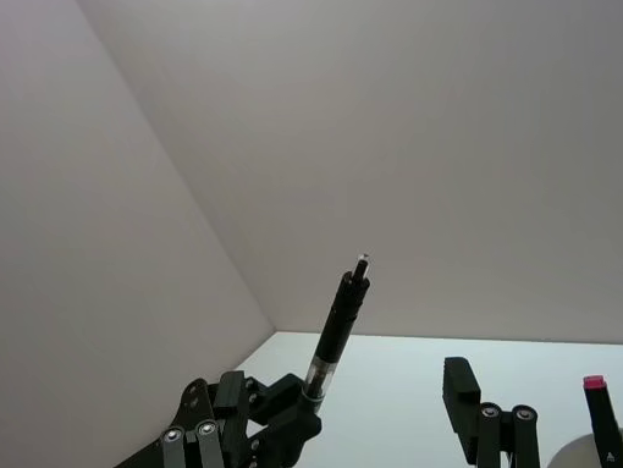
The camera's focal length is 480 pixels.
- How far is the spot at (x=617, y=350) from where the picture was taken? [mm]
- 522 mm
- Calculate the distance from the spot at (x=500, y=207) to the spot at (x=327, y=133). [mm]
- 246 mm
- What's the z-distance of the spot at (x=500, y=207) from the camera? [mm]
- 539 mm
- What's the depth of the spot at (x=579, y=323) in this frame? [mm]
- 549 mm
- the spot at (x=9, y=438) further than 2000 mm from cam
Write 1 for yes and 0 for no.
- 0
